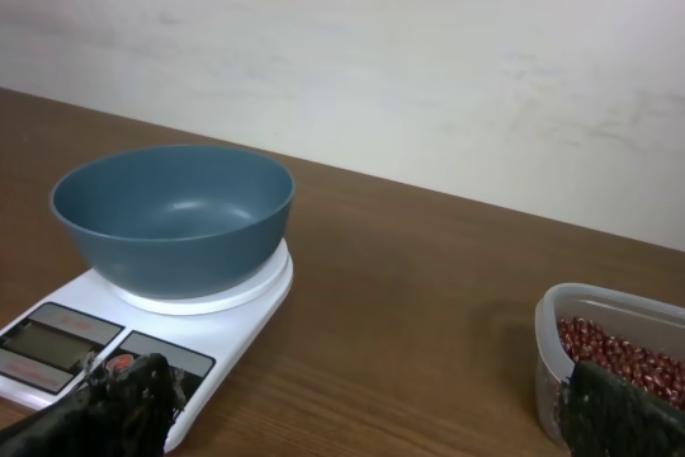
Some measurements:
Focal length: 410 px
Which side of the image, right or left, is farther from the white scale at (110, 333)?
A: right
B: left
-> A
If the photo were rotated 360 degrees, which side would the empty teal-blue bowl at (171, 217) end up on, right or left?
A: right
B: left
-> B
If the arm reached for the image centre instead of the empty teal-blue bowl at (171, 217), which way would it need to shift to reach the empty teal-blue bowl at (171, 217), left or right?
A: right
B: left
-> B
